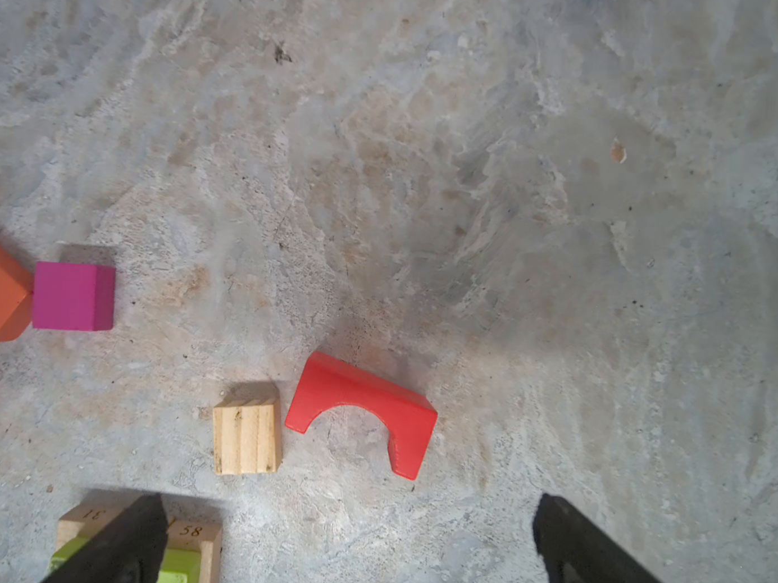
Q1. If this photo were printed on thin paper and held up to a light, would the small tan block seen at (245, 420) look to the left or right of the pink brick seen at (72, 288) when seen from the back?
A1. left

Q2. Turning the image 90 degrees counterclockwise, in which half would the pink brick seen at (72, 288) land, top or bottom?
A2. bottom

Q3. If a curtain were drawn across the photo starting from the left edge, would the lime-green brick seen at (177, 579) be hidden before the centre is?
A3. yes

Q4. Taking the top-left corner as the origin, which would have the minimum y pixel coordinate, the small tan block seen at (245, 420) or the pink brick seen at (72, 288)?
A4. the pink brick

